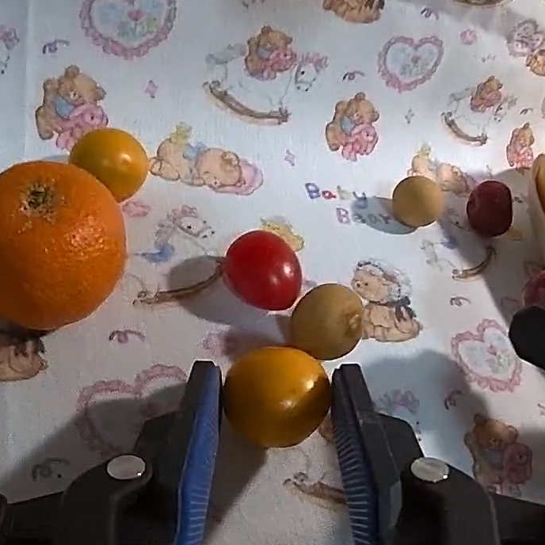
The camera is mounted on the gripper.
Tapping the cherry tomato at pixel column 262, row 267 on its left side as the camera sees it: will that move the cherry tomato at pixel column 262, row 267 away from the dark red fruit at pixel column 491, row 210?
No.

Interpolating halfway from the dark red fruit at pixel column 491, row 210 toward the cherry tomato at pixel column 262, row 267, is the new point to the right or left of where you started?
Left.

